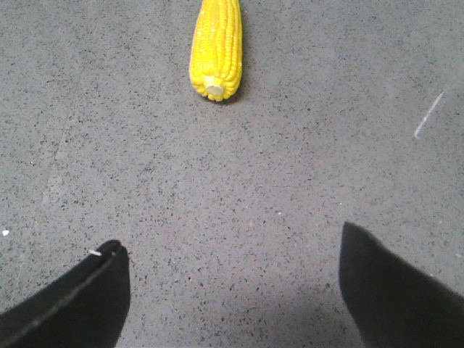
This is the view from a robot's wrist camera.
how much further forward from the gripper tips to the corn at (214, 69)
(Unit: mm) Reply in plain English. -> The approach-axis offset between the TCP and the corn at (214, 69) is 242 mm.
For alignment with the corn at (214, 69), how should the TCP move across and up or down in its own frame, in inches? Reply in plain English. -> The alignment correction needed for the corn at (214, 69) in the tool frame is 0.7 in left and 1.5 in up.
